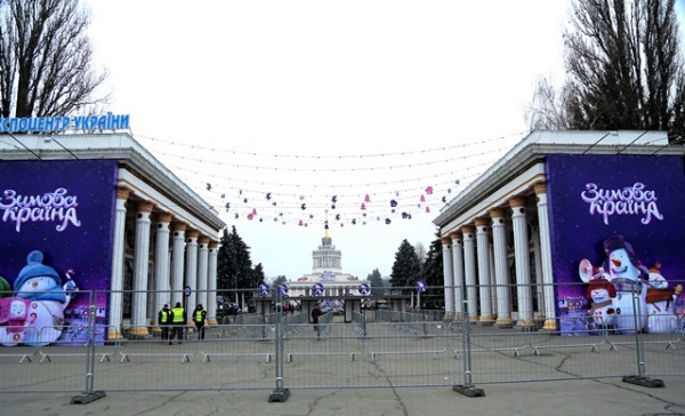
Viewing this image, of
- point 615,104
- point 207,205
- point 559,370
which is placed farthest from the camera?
point 207,205

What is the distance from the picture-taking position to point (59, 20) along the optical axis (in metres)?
29.2

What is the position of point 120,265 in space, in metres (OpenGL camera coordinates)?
(-9.46, -2.46, -22.89)

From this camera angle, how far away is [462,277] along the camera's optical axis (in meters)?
44.0

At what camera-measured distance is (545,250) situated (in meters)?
23.7

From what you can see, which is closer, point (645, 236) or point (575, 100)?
point (645, 236)

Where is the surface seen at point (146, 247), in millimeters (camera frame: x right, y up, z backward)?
(-9778, -1967, -26828)

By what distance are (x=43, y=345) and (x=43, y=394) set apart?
799 cm

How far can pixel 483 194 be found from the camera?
32688 mm

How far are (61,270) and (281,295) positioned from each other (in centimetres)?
1633

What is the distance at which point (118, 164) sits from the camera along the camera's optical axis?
75.5 ft

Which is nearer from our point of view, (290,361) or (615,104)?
(290,361)

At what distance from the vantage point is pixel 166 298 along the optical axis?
28.0 meters

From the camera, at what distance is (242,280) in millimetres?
77875

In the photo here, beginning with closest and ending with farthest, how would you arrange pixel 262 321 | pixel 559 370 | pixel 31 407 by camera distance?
pixel 31 407 → pixel 559 370 → pixel 262 321

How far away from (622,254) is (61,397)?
2185 cm

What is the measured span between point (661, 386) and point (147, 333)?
16.1 metres

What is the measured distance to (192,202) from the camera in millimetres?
35188

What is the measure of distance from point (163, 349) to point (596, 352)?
38.0 ft

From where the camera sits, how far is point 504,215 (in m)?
32.0

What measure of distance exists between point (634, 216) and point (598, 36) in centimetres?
1259

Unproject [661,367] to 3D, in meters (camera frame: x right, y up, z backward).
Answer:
(7.19, -3.59, -12.11)

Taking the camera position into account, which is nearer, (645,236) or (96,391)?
(96,391)
